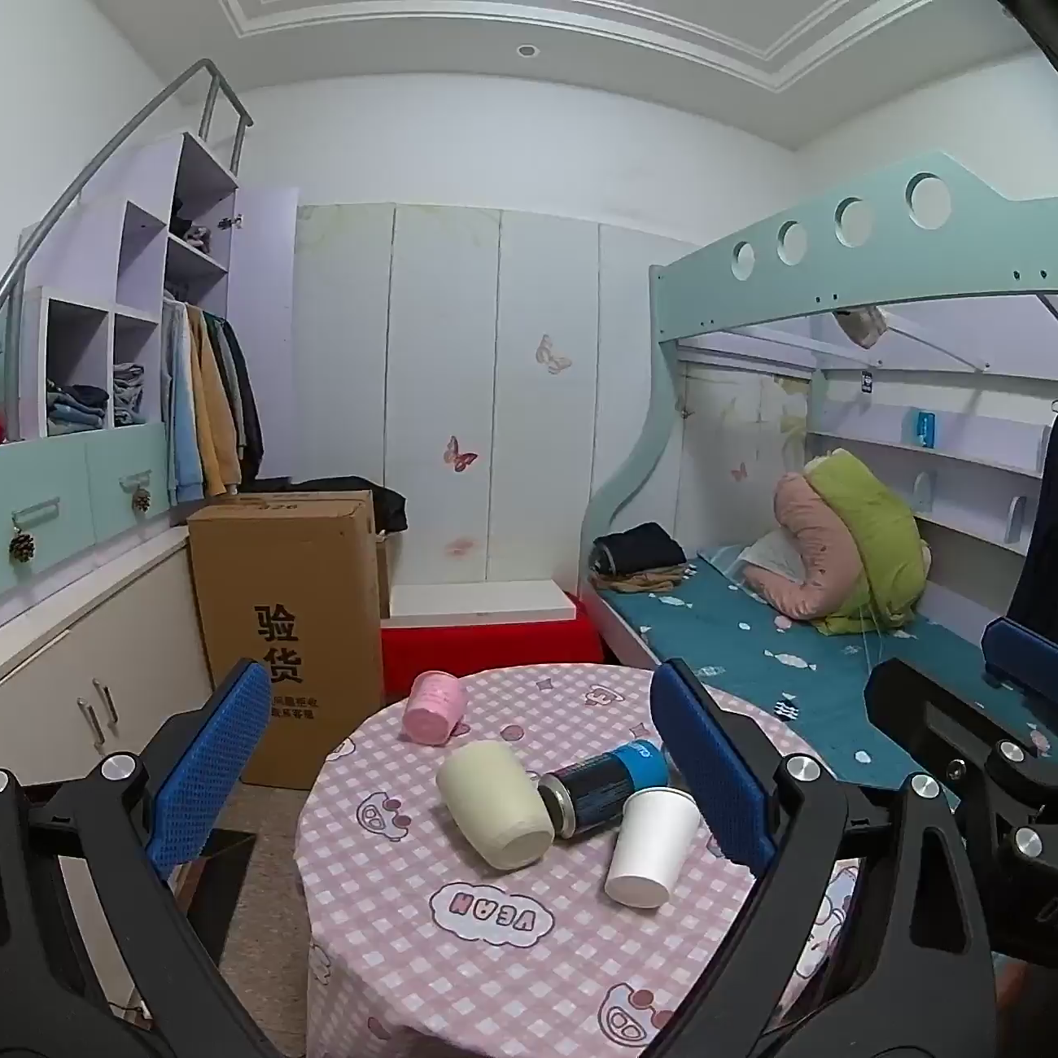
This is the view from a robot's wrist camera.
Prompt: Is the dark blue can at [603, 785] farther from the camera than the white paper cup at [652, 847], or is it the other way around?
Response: the dark blue can

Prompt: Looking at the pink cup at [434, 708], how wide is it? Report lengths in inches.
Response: roughly 2.5 in

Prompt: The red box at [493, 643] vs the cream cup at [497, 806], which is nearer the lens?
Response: the cream cup

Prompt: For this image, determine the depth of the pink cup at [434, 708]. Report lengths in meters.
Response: roughly 0.505 m

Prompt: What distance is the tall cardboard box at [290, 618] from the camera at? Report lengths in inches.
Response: roughly 44.5 in

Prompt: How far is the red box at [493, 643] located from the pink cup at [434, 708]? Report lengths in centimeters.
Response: roughly 105.4 cm

